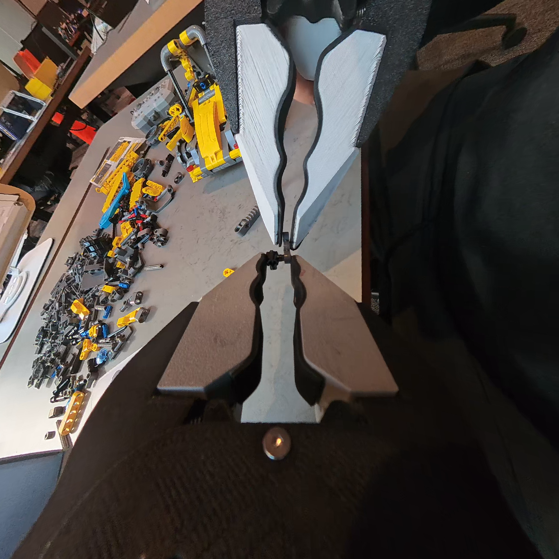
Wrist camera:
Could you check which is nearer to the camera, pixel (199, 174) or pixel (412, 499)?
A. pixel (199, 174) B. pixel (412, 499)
B
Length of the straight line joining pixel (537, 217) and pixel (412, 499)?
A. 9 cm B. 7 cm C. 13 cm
C
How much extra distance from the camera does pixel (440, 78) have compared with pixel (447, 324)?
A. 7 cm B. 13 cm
A
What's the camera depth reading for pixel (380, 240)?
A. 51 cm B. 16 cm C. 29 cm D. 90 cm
C
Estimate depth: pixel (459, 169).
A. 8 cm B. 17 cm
B
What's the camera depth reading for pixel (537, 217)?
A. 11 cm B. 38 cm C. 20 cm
A
